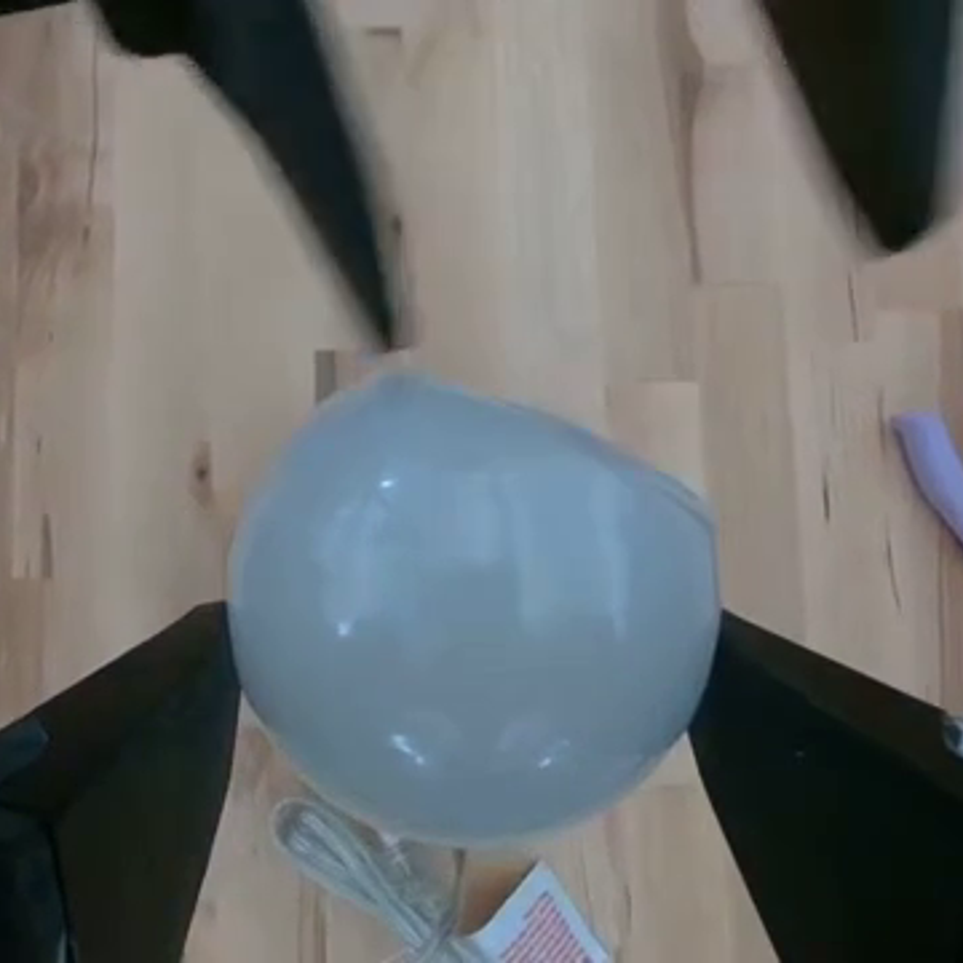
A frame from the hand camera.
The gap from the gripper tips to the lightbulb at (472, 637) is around 0.9in.
